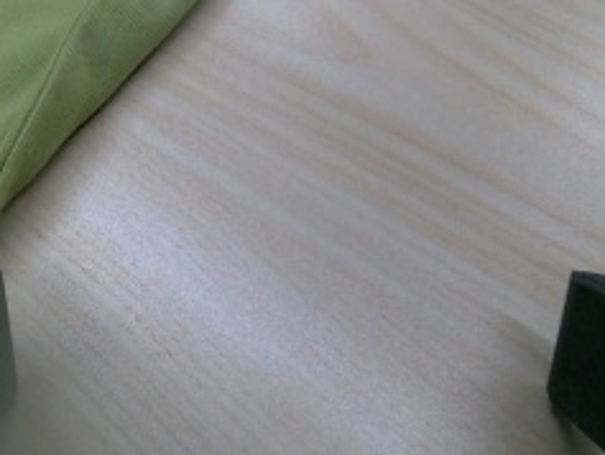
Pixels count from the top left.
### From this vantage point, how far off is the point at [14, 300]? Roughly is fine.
10 cm

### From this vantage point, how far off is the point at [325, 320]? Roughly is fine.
10 cm

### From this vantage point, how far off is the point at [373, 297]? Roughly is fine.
11 cm

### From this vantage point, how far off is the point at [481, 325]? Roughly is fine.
11 cm

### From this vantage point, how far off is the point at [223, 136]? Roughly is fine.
12 cm

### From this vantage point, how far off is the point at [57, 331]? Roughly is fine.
10 cm

